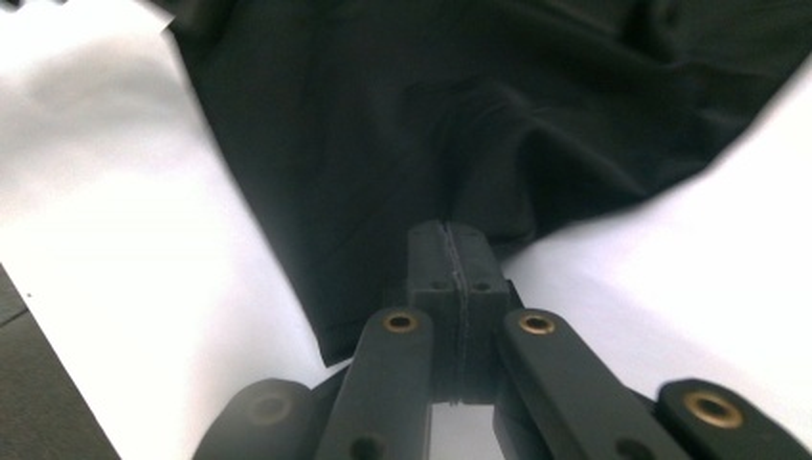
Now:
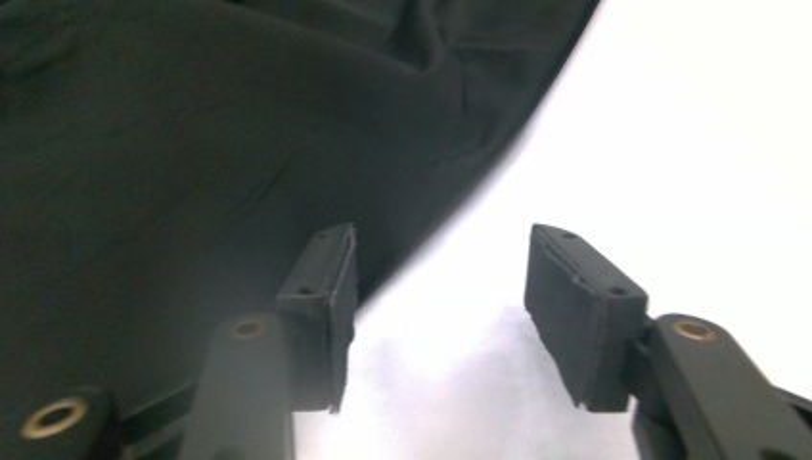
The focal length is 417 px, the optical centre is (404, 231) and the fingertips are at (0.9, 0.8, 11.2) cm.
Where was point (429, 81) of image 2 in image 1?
[667, 76]
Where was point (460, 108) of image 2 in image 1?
[688, 117]
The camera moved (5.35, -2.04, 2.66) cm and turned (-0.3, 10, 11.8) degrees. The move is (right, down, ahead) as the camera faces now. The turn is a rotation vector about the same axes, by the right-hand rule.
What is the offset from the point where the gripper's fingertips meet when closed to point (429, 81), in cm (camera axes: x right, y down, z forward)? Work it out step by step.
Same point in image 1: (667, 76)
Lens distortion: small
With the camera's turn undone = (667, 76) rotated by (0.3, -10, -11.8) degrees = (542, 47)
Parallax in x = 542 − 429 = 113 px
Pixels from centre = 542 − 404 = 138 px
Depth = (focal length × move right − pixels from centre × move ahead) ÷ parallax = (417 × 5.35 − 138 × 2.66) ÷ 113 = (2230.95 − 367.08) ÷ 113 = 1863.87 ÷ 113 = 16.5 cm
Right of the camera = (x − centre x) × depth ÷ focal length = (429 − 404) × 16.5 ÷ 417 = 1.0 cm
Down from the camera = (y − centre y) × depth ÷ focal length = (81 − 231) × 16.5 ÷ 417 = -5.9 cm
Offset = (right, down, depth) − fingertips = (1.0, -5.9, 16.5) − (0.9, 0.8, 11.2) = (0.1, -6.7, 5.3) cm
Between the fingers? no
